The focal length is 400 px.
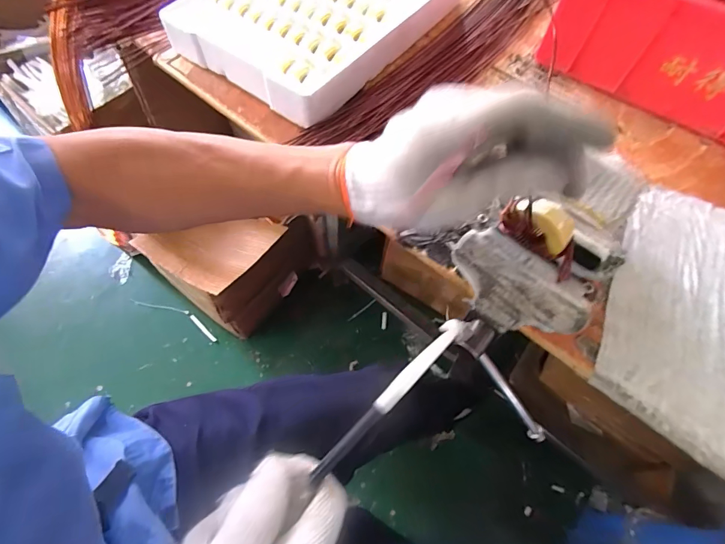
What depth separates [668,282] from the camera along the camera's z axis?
0.461m

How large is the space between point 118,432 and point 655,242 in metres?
0.654

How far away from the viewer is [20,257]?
9.90 inches

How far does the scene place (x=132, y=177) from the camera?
27.3 cm

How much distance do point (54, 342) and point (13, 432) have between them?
110.5cm

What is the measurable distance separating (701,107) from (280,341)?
1030 mm

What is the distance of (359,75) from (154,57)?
342 mm

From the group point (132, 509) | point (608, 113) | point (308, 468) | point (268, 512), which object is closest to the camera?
point (268, 512)

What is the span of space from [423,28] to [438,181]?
1.616 feet

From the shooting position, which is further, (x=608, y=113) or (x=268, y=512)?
(x=608, y=113)

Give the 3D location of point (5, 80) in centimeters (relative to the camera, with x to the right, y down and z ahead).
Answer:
(-91.8, -49.1, 94.5)

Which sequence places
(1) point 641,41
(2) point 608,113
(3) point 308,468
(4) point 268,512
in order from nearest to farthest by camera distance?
1. (4) point 268,512
2. (3) point 308,468
3. (1) point 641,41
4. (2) point 608,113

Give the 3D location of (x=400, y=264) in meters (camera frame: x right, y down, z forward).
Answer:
(0.106, -0.026, 1.187)

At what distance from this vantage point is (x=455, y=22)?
0.653 metres

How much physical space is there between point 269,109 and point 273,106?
1.3 cm

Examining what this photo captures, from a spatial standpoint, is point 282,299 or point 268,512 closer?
point 268,512

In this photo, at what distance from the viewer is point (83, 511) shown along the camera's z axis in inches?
12.28

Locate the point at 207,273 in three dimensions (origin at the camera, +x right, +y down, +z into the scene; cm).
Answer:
(-34.4, 0.2, 87.6)

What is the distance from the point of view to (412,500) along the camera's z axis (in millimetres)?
1066

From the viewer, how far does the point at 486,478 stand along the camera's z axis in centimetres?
109.1

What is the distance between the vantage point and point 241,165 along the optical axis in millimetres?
284

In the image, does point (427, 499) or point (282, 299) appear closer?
point (427, 499)

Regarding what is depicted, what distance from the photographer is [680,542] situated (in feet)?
2.305
